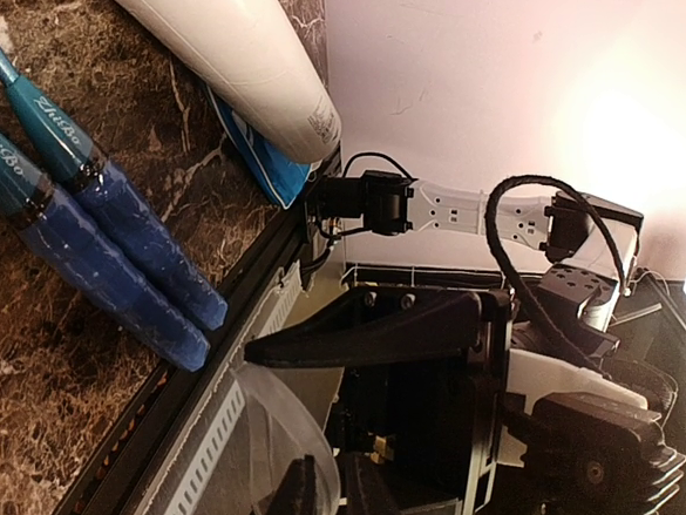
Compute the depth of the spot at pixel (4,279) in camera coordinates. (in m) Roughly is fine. around 0.12 metres
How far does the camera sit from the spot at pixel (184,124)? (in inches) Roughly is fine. around 9 inches
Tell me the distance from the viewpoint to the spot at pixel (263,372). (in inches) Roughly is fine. around 4 inches
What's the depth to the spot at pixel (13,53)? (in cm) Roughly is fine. around 10 centimetres
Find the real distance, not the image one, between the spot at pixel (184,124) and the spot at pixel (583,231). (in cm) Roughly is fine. around 44 centimetres
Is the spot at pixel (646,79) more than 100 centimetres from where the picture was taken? no
